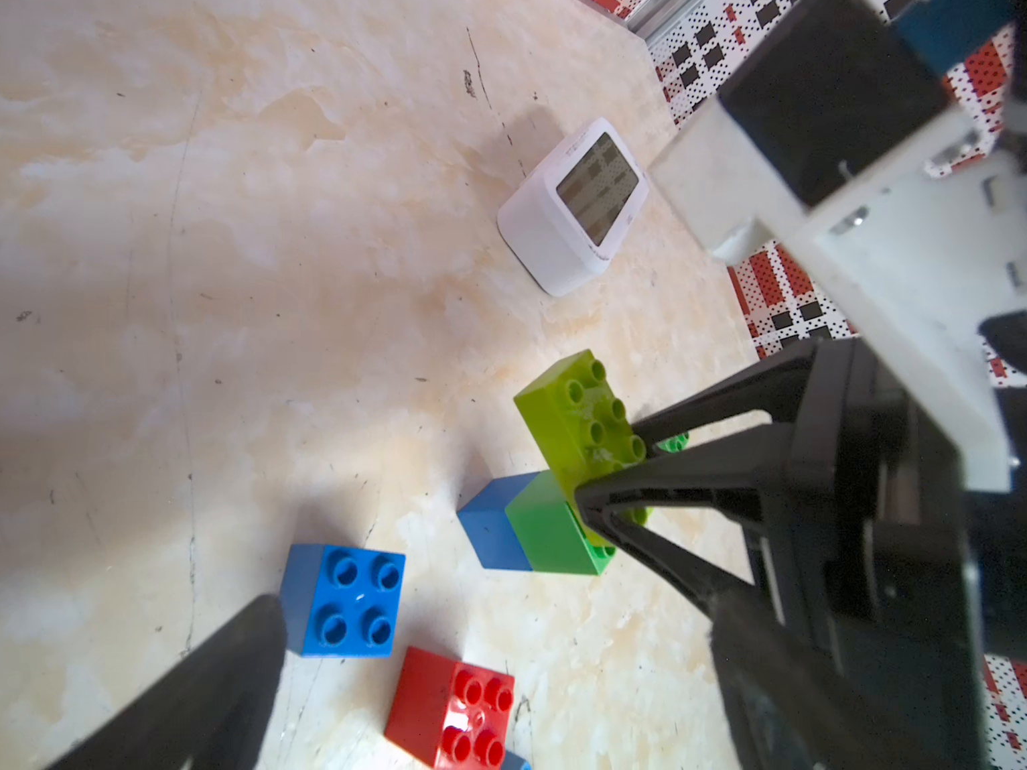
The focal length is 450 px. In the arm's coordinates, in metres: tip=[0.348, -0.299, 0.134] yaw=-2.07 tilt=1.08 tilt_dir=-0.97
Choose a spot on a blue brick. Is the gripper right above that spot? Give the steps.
Blue brick: pixel (341, 584)
Going straight down, the gripper lands at: (343, 608)
Error right in the image ≈ -0.004 m
Error up in the image ≈ 0.007 m
Image right, in the arm's axes = (cos(yaw), sin(yaw)) = (cos(-2.07), sin(-2.07)) = (-0.479, -0.878)
Image up, in the arm's axes = (-sin(yaw), cos(yaw)) = (0.878, -0.479)
Move = error right × image right + error up × image up = -0.004 × (-0.479, -0.878) + 0.007 × (0.878, -0.479) = (0.008, 0.000) m
Goal = tip + move = (0.348, -0.299) + (0.008, 0.000) = (0.356, -0.299) m
Distance to move = √(0.008² + 0.000²) = 0.008 m
Lined up (within 0.02 m)? 0.008 < 0.02, so yes
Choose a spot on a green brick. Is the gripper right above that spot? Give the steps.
Green brick: pixel (546, 528)
Going straight down, the gripper lands at: (343, 608)
Error right in the image ≈ 0.075 m
Error up in the image ≈ 0.027 m
Image right, in the arm's axes = (cos(yaw), sin(yaw)) = (cos(-2.07), sin(-2.07)) = (-0.479, -0.878)
Image up, in the arm's axes = (-sin(yaw), cos(yaw)) = (0.878, -0.479)
Move = error right × image right + error up × image up = 0.075 × (-0.479, -0.878) + 0.027 × (0.878, -0.479) = (-0.012, -0.079) m
Goal = tip + move = (0.348, -0.299) + (-0.012, -0.079) = (0.336, -0.378) m
Distance to move = √((-0.012)² + (-0.079)²) = 0.080 m
Lined up (within 0.02 m)? 0.080 ≥ 0.02, so no
